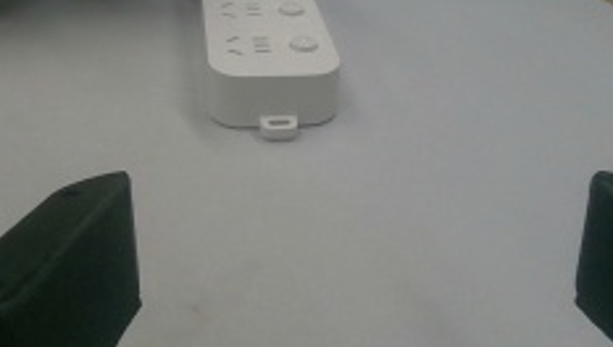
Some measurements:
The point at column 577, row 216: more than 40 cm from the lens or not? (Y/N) N
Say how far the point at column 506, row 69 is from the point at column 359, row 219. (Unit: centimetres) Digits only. 17.9
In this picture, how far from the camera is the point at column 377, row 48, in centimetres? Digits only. 37.3
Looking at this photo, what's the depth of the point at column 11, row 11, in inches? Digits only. 14.3
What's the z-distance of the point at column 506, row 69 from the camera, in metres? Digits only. 0.368
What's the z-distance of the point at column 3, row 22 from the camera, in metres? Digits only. 0.353
